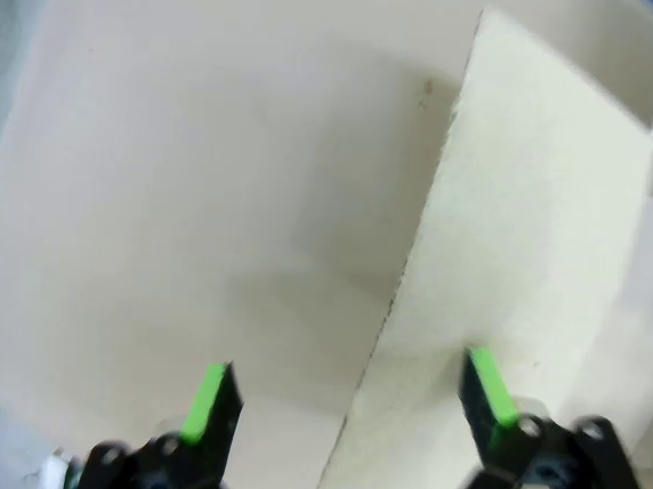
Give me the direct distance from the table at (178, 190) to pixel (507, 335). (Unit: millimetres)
225 mm.

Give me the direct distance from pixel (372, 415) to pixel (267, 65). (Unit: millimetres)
221 mm.

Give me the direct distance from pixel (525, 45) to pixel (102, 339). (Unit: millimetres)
342 mm.

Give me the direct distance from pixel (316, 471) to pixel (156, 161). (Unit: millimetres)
274 mm.

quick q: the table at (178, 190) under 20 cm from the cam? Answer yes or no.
No.

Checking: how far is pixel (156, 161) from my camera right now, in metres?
0.271 m.

